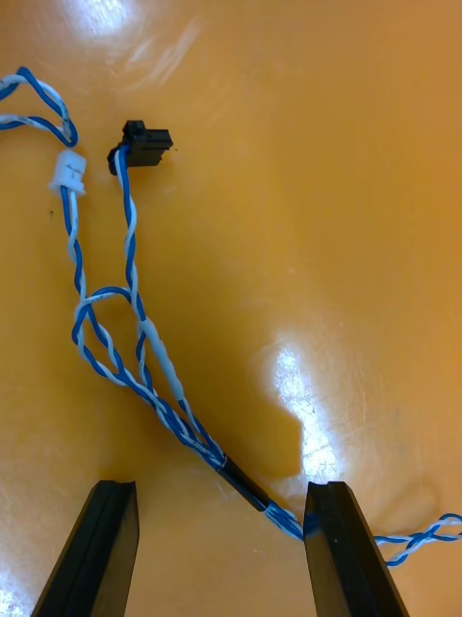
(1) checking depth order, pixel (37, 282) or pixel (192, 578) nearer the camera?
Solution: pixel (37, 282)
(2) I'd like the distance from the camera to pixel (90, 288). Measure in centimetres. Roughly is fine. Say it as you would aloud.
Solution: nine centimetres
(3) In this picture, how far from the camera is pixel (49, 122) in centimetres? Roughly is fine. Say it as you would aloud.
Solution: eight centimetres
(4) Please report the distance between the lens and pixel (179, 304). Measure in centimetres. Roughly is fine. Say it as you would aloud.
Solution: ten centimetres
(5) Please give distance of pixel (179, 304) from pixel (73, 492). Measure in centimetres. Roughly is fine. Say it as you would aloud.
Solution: six centimetres
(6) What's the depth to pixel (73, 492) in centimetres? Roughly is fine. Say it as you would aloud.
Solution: ten centimetres
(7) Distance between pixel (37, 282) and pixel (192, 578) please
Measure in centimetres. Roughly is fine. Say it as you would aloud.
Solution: ten centimetres
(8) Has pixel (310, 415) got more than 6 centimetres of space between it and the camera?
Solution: yes
